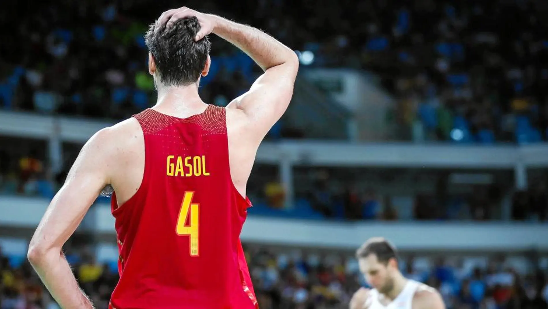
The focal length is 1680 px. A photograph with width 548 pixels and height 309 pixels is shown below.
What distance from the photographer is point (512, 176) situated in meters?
52.6

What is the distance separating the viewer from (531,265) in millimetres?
48219

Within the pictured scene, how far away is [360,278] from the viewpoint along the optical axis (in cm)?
3981

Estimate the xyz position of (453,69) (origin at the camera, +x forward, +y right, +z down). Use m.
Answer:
(53.06, 5.66, -2.68)

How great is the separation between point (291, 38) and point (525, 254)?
9.51m

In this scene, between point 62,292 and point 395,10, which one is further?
point 395,10

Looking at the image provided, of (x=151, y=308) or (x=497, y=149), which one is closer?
(x=151, y=308)

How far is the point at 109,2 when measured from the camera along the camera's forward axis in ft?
158

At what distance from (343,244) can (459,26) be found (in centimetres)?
1316

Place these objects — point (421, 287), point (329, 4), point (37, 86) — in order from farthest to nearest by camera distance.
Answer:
point (329, 4) > point (37, 86) > point (421, 287)

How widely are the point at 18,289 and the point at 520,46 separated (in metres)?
32.1

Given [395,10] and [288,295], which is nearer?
[288,295]

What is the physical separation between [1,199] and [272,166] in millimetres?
15046

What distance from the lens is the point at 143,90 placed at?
4044cm

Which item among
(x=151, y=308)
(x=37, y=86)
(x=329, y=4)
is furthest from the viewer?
(x=329, y=4)

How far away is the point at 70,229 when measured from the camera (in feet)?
19.2

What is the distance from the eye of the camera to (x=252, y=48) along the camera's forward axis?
7.03m

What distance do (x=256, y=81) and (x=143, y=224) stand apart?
3.95 ft

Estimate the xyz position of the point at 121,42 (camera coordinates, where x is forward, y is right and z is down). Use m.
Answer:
(44.00, -3.99, -2.93)

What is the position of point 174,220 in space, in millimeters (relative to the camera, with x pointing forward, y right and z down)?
(5883, -350, 229)

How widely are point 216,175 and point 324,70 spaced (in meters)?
43.5

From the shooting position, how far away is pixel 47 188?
1388 inches

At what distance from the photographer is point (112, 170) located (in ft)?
19.3
